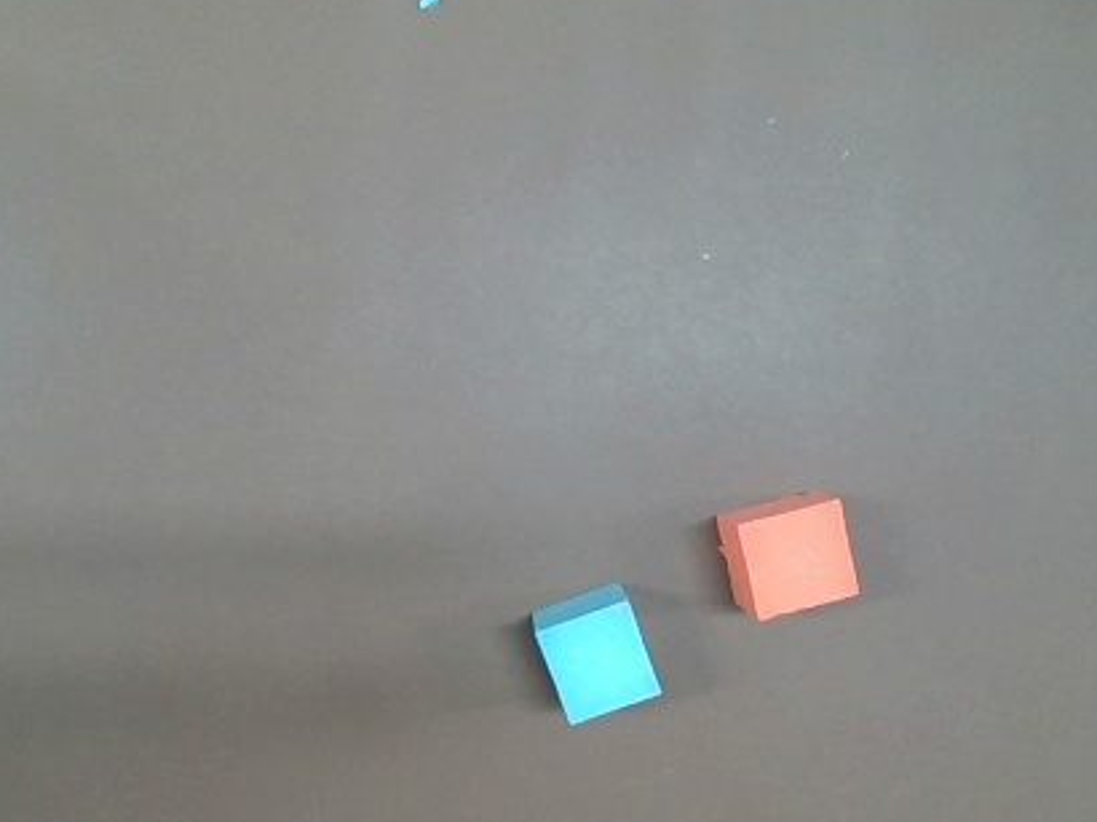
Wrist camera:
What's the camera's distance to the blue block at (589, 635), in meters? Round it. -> about 0.61 meters
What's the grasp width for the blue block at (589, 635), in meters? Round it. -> about 0.06 meters
